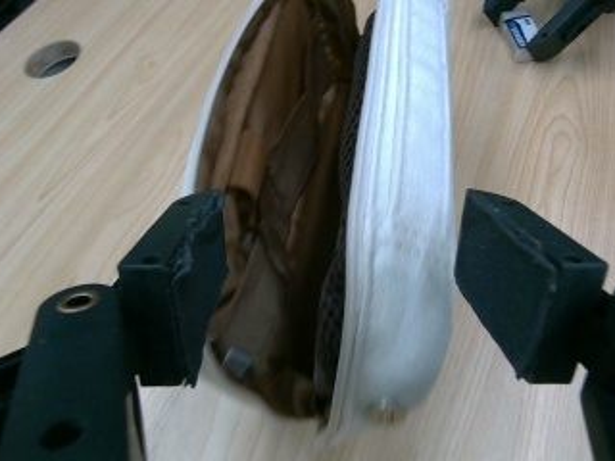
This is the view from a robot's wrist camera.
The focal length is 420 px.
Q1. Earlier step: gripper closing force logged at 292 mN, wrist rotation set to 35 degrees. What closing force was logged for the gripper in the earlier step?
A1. 292 mN

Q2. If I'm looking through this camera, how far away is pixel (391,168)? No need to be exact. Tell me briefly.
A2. Around 118 millimeters.

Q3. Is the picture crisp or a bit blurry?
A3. A bit blurry

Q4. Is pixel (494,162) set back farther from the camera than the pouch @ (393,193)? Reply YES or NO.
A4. YES

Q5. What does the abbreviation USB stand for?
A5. Universal Serial Bus

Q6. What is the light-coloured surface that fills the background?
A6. A wood-grain tabletop

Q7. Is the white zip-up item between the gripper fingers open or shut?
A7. It is open, with its brown lining showing.

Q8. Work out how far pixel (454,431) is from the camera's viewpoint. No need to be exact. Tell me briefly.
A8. Approximately 174 millimeters.

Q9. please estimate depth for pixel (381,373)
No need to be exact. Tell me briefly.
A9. Roughly 105 millimeters.

